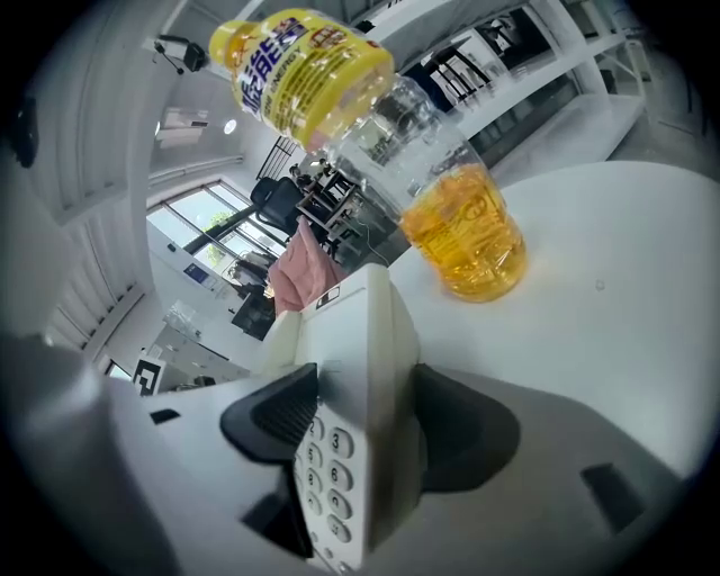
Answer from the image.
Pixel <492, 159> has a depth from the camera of three feet.
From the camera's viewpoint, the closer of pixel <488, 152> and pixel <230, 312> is pixel <488, 152>.
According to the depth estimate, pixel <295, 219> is five feet from the camera.
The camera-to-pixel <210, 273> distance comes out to nine feet.
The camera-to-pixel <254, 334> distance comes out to nine feet.
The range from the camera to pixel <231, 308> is nine feet.
